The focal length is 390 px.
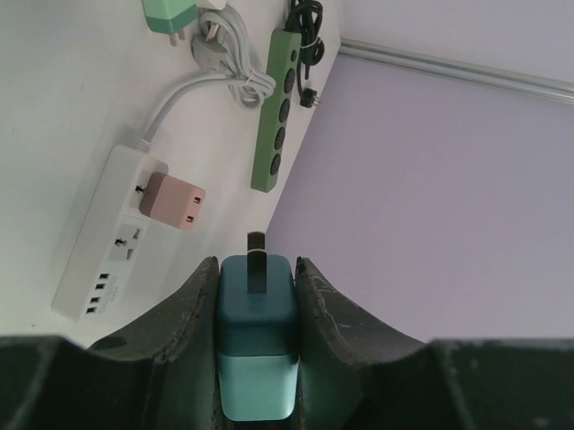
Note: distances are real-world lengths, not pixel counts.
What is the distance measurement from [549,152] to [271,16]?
623mm

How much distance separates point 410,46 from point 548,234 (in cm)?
46.8

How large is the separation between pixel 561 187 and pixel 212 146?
2.258ft

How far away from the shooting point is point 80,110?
286mm

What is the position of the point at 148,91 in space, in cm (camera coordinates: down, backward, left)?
(-11.3, -35.1, 12.6)

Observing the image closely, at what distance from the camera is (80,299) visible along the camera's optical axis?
319mm

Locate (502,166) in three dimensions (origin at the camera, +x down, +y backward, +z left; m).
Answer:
(-0.097, -0.816, -0.431)

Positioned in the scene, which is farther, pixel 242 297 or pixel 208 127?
pixel 208 127

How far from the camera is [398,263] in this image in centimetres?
81.8

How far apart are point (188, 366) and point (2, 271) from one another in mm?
259

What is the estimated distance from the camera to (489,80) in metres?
0.841

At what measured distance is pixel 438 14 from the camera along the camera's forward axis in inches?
28.99

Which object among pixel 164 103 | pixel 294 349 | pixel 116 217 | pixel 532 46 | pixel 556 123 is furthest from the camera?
pixel 556 123

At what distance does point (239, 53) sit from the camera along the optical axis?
0.413 metres

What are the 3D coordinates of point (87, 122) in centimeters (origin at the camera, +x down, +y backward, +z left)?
(-7.3, -29.7, 15.6)

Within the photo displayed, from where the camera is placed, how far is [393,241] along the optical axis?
0.829 meters

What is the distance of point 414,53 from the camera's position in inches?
34.24

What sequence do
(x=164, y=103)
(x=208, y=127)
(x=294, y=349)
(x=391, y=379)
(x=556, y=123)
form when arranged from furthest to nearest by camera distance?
(x=556, y=123), (x=208, y=127), (x=164, y=103), (x=294, y=349), (x=391, y=379)

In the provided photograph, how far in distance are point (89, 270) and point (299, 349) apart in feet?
0.855

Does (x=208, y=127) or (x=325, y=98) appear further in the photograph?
(x=325, y=98)

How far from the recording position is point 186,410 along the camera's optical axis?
0.084 meters

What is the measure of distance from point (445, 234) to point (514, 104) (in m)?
0.308

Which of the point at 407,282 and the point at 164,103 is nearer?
the point at 164,103
